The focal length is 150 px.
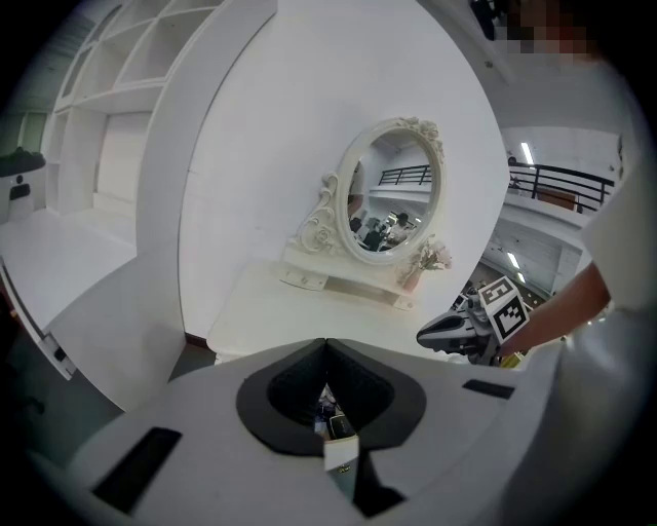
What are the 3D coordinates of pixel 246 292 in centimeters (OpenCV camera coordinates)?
(-23.3, 8.5, 42.8)

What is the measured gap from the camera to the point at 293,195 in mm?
557

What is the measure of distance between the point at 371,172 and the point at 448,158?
1.430ft

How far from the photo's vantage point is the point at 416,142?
532 millimetres

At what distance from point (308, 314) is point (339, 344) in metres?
0.371

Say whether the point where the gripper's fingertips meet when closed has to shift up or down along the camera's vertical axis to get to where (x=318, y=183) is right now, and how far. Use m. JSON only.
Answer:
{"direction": "up", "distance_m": 0.357}

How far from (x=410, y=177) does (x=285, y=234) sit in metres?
0.617

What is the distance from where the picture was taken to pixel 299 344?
0.332 feet

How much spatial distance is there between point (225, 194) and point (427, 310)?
135.2cm

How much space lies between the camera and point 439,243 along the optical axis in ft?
2.041

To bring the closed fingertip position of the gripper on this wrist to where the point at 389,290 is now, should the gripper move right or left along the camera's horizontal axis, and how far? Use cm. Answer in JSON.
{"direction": "right", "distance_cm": 27.7}

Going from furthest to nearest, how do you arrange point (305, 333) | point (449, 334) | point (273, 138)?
point (273, 138) → point (305, 333) → point (449, 334)

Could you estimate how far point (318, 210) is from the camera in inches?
22.58

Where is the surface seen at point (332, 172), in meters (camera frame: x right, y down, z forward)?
(0.024, -0.340, 0.529)

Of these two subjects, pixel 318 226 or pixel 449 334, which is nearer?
pixel 449 334

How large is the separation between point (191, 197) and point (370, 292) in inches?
34.33

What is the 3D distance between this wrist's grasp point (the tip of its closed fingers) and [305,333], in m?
0.309

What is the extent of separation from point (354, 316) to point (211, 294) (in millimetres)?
673

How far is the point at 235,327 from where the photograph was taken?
31.1 centimetres

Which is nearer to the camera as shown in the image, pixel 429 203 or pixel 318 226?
pixel 318 226

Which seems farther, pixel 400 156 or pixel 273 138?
pixel 400 156

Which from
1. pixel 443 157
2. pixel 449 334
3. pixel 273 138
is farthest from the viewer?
pixel 443 157

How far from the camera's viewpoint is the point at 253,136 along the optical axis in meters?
0.440

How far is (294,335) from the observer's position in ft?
1.190

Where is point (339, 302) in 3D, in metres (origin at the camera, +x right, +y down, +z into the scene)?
(0.051, 0.149, 0.580)

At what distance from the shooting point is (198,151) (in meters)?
0.417

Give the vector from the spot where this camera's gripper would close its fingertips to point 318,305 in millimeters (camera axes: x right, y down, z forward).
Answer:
(-32, 89, 404)
